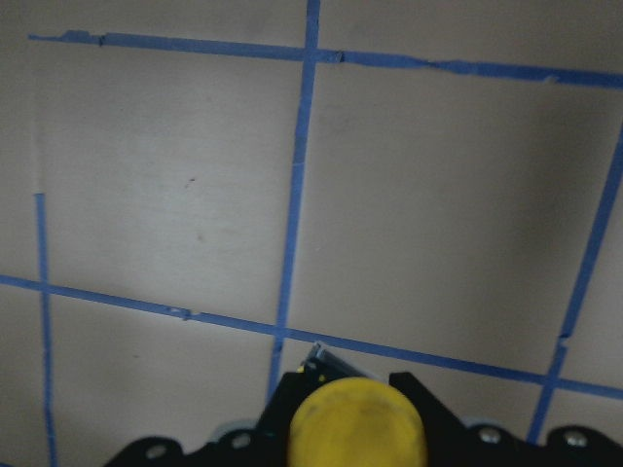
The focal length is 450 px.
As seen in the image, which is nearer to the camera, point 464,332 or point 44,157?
point 464,332

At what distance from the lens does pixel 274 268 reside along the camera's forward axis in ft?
1.325

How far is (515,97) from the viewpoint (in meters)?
0.332

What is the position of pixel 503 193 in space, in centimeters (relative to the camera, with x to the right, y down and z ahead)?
(14.7, -3.1, 35.1)

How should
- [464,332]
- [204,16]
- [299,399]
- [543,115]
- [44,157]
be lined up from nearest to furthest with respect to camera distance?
1. [299,399]
2. [543,115]
3. [204,16]
4. [464,332]
5. [44,157]

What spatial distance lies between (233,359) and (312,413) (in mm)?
331

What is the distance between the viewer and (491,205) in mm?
355

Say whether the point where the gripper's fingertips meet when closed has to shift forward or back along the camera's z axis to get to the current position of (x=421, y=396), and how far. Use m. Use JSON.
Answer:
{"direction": "back", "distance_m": 0.028}

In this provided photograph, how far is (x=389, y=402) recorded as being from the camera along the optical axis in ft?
0.407

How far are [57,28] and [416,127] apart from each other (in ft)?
1.026

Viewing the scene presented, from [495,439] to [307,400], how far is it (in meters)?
0.050

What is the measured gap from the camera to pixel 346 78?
13.78 inches

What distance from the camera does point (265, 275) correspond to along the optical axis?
40.7 centimetres

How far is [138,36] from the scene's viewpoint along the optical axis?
37.2 centimetres

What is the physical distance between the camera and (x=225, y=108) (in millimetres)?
374

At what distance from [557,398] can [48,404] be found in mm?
515

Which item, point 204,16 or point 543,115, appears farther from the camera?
point 204,16

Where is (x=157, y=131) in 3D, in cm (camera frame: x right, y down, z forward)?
(-13.5, -8.8, 39.1)

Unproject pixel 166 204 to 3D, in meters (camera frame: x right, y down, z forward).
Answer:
(-0.132, -0.026, 0.407)

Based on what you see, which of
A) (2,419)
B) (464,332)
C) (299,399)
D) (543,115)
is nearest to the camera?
(299,399)

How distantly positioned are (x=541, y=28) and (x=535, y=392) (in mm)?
292

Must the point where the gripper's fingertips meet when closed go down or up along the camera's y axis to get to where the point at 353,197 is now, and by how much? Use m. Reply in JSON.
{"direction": "up", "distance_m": 0.087}

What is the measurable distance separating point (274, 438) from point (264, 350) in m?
0.326

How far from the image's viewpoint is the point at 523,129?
0.336 m

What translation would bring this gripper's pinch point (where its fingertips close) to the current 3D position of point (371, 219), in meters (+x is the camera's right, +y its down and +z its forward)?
(0.036, -0.069, 0.216)

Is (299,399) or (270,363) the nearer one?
(299,399)

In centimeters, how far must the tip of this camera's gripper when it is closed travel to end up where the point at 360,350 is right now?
25.6
